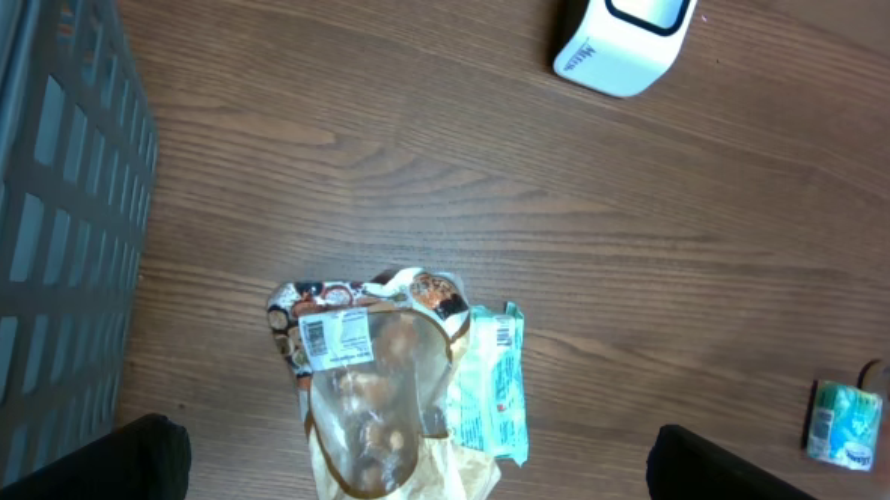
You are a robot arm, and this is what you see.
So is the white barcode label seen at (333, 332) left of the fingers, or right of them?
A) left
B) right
A
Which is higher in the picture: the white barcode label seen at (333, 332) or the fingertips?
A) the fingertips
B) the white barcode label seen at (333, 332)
B
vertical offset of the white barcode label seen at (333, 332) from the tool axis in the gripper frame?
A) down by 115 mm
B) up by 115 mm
A
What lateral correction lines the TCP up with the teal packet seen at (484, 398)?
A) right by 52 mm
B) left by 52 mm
A
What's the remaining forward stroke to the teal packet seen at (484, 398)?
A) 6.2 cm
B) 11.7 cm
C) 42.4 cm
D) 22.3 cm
D
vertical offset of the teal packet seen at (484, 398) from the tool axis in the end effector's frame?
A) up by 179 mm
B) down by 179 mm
B
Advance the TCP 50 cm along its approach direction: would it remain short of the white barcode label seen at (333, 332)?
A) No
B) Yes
A
